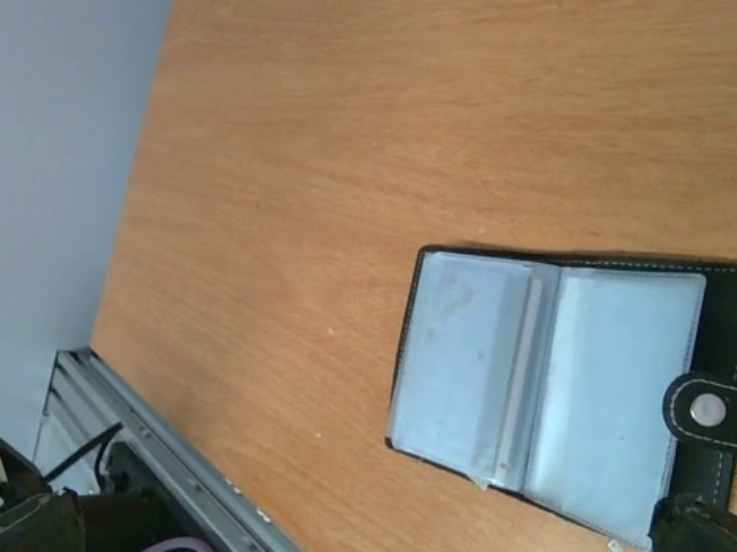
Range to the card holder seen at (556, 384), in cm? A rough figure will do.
24
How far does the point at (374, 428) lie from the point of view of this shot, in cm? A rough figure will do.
33
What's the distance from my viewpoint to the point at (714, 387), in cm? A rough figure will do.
18
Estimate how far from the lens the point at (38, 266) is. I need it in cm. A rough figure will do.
66
